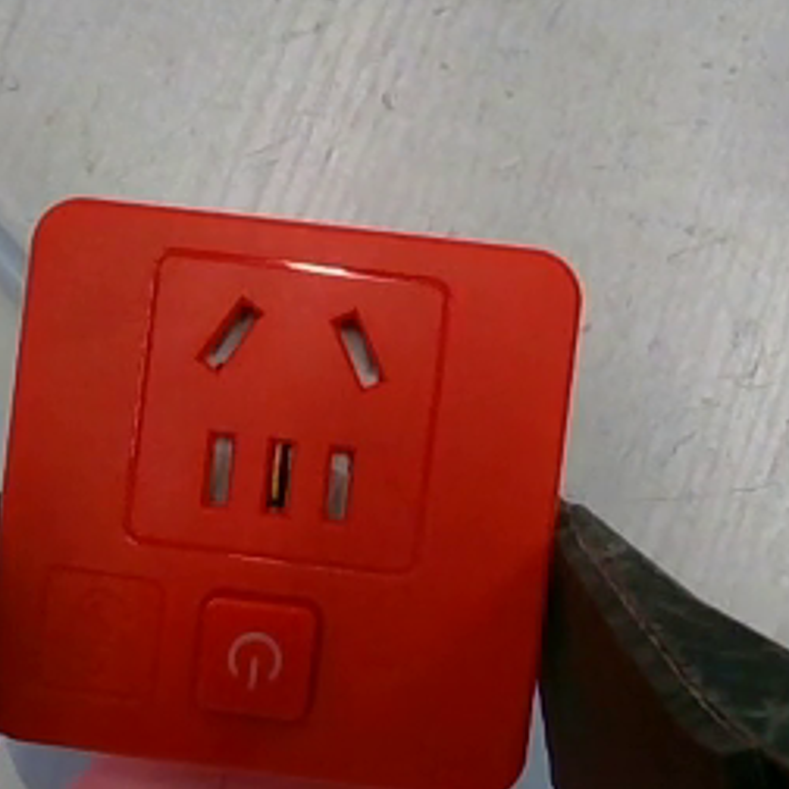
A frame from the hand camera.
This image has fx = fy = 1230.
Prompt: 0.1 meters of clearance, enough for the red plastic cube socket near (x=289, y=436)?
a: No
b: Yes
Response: b

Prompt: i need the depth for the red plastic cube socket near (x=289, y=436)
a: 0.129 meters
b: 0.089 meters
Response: a

